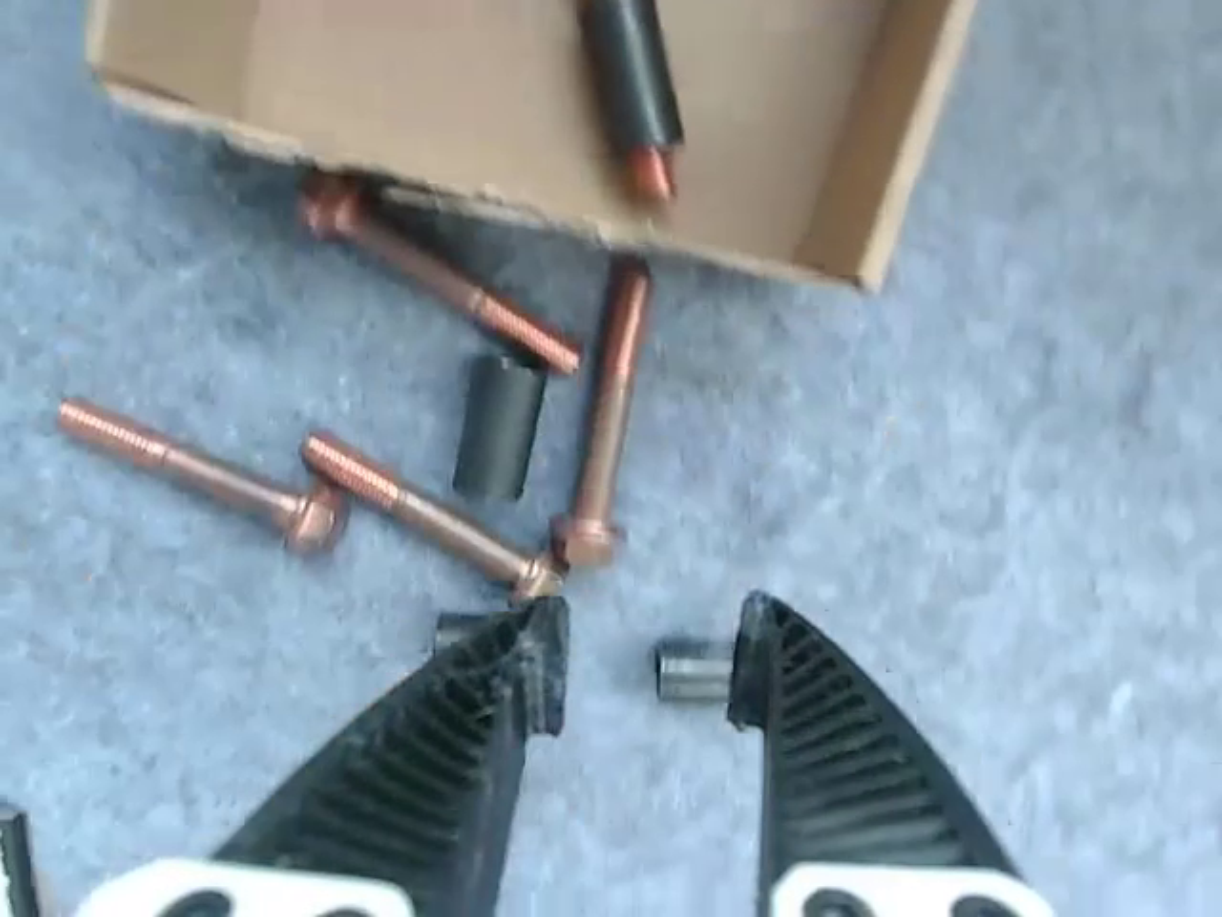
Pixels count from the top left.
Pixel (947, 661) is 0.0 cm above the table.
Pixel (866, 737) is 13.1 cm above the table.
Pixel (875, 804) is 14.2 cm above the table.
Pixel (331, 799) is 14.2 cm above the table.
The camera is 21.8 cm above the table.
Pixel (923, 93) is 5.0 cm above the table.
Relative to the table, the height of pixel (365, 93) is 0.0 cm.
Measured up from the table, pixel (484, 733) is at 12.9 cm.
